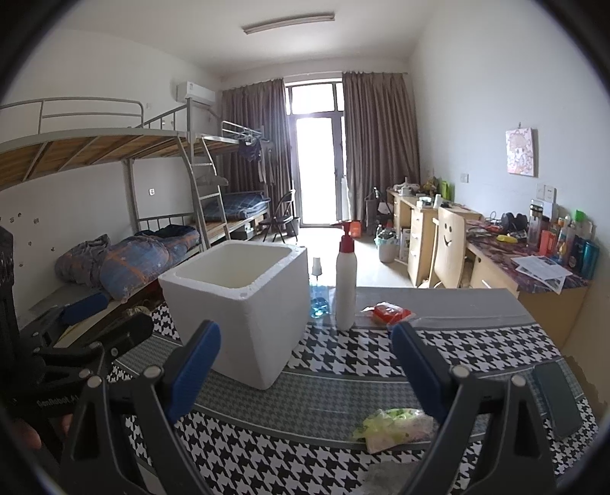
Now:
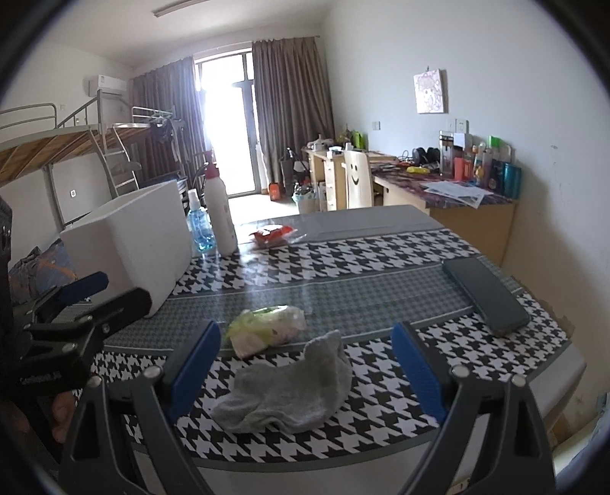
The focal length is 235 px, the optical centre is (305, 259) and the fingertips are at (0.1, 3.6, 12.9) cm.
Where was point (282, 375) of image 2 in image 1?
[407, 471]
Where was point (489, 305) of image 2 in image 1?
[558, 414]
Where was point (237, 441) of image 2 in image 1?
out of view
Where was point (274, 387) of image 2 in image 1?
[400, 482]
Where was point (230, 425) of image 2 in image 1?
out of view
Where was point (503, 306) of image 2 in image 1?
[567, 414]
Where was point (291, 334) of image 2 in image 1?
[418, 437]
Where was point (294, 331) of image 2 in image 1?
[421, 434]
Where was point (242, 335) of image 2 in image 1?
[379, 437]
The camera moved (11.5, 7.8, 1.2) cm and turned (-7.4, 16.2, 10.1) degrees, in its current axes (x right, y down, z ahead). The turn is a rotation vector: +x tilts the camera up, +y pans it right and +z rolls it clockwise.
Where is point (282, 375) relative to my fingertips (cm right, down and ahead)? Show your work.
In image 1: (407, 471)
Lens distortion: too large to triangulate
Depth ≈ 19.6 cm
Right of the camera ≈ -2.1 cm
Down from the camera ≈ 10.6 cm
Offset = (right, down, depth) − fingertips = (-2.1, 10.6, 19.6) − (0.1, 3.6, 12.9) = (-2.2, 7.0, 6.7) cm
If I closed now, would that point be between the fingertips? no
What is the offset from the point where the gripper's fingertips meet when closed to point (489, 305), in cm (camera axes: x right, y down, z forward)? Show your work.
In image 1: (558, 414)
Lens distortion: too large to triangulate
Depth ≈ 22.2 cm
Right of the camera ≈ 23.0 cm
Down from the camera ≈ 5.8 cm
Offset = (right, down, depth) − fingertips = (23.0, 5.8, 22.2) − (0.1, 3.6, 12.9) = (22.9, 2.2, 9.3) cm
If I closed now, would that point be between the fingertips? no
